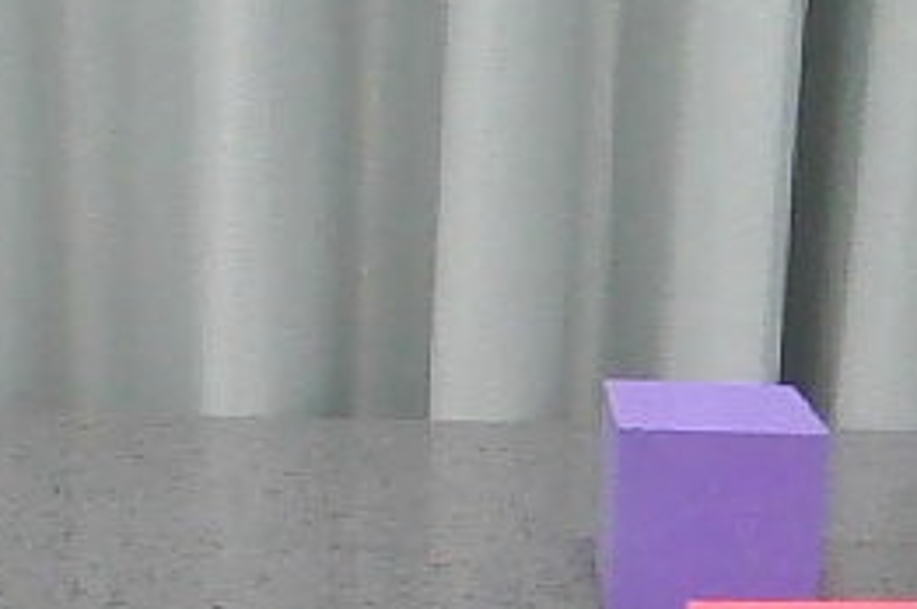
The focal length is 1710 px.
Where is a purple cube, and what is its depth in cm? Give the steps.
Position in the image: (712, 502)
Edges: (608, 501), (828, 508)
Span in the image = √((828 − 608)² + (508 − 501)²) = 220 px
Physical span ≈ 6.3 cm
Distance from the camera = focal length × physical span / span in the image = 1710 × 6.3 / 220 = 49.0 cm
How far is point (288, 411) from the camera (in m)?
0.73
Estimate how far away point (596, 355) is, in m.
0.75
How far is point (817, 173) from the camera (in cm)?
74.1
